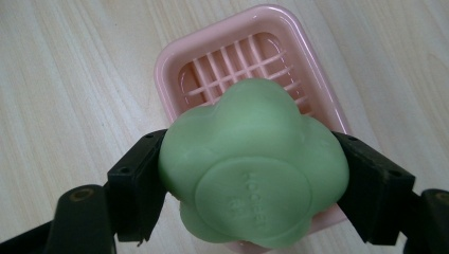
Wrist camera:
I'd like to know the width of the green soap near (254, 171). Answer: About 0.053 meters.
